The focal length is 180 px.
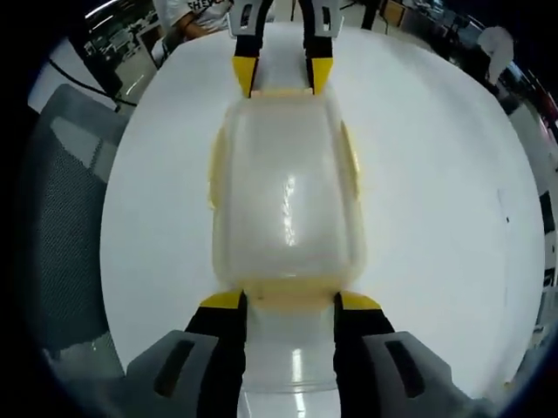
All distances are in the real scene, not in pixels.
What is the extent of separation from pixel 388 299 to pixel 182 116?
275 mm

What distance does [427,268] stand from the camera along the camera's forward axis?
12.3 centimetres

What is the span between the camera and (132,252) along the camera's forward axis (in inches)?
5.16

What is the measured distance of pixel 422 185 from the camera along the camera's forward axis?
14.3 centimetres

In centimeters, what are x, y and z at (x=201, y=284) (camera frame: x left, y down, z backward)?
(6.5, 5.6, -12.5)

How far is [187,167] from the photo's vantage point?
150 mm

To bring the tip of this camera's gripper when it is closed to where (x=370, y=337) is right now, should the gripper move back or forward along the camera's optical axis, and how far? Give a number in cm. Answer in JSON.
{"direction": "back", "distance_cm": 7.3}

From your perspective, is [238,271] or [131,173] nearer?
[238,271]

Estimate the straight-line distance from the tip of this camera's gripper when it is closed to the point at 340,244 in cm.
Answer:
4.3

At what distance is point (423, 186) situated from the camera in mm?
142

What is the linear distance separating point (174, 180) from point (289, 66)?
0.199 m

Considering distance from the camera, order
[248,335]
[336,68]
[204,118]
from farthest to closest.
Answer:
[336,68], [204,118], [248,335]

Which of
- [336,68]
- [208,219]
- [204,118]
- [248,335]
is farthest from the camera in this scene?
[336,68]

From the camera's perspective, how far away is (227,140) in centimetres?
15.6

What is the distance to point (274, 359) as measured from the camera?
0.109 meters

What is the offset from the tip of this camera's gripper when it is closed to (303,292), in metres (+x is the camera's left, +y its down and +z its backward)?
(-0.001, 0.001, 0.007)

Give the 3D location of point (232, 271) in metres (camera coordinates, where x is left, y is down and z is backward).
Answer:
(0.040, 0.044, -0.127)

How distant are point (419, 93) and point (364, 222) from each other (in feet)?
0.793

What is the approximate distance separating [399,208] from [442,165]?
9.4 cm

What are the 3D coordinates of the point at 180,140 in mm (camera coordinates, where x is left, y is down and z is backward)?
(110, -74, -159)

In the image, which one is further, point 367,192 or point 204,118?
point 204,118

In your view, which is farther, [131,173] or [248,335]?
[131,173]

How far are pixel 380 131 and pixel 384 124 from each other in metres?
0.015

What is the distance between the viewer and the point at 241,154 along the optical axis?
0.496 ft

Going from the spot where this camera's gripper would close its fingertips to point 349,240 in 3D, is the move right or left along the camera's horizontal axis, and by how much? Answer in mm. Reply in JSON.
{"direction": "right", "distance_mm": 35}

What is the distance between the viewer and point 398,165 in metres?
0.148

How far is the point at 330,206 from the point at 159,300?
0.551 ft
